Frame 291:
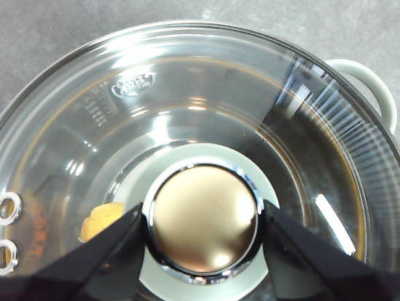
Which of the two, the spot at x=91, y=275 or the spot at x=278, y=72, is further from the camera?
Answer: The spot at x=278, y=72
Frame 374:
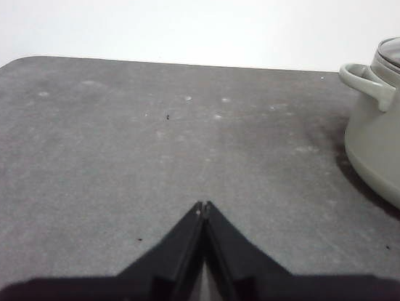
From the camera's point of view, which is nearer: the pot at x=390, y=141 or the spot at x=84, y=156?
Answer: The pot at x=390, y=141
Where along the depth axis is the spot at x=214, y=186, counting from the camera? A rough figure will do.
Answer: Around 36 cm
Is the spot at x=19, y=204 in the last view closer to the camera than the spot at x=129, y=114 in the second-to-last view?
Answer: Nope
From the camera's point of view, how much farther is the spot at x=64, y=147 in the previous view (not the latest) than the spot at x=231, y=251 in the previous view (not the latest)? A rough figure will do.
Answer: Around 8 cm
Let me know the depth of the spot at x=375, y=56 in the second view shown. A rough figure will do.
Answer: Around 34 cm
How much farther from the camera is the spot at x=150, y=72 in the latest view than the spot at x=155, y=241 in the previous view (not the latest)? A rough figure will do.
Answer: 57 cm
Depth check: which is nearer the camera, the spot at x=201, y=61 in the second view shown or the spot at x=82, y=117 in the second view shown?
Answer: The spot at x=82, y=117 in the second view shown
